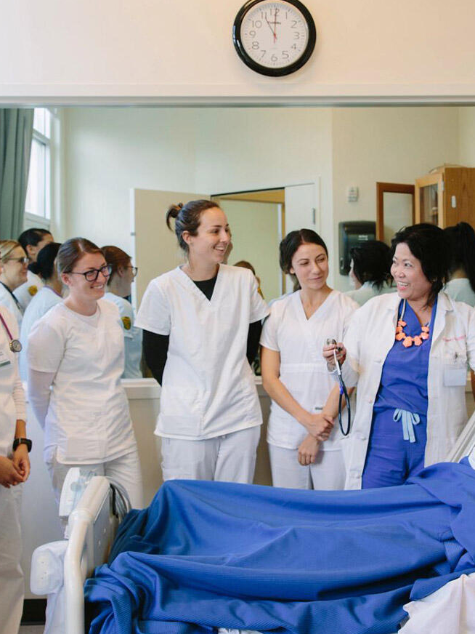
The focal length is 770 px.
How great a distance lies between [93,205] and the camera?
323 centimetres

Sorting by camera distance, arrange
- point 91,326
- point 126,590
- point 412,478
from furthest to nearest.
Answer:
point 91,326, point 412,478, point 126,590

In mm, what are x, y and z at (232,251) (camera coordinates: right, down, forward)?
(-22, -267, 3169)

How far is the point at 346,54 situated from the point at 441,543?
1929mm

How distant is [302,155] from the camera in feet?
10.5

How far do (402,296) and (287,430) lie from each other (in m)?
0.66

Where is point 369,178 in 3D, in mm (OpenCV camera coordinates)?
(555, -582, 3228)

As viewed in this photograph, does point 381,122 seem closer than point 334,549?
No

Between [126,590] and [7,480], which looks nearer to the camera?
[126,590]

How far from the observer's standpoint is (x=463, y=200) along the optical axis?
3.24 meters

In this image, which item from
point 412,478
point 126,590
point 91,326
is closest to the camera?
point 126,590

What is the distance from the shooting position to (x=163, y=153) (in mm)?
3153

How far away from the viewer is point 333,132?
3143 millimetres

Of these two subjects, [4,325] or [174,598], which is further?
[4,325]

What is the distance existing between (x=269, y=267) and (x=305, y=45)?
0.88m

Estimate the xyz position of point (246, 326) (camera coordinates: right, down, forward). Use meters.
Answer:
(0.03, 0.03, 2.90)

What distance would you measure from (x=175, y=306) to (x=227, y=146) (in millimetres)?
724

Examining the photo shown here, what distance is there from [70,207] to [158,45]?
2.47ft

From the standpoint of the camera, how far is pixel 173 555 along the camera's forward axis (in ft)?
6.43

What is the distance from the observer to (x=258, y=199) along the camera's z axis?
320 cm

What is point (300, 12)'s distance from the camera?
293 cm

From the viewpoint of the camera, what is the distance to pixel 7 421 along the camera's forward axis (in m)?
2.60

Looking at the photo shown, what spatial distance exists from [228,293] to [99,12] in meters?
1.19
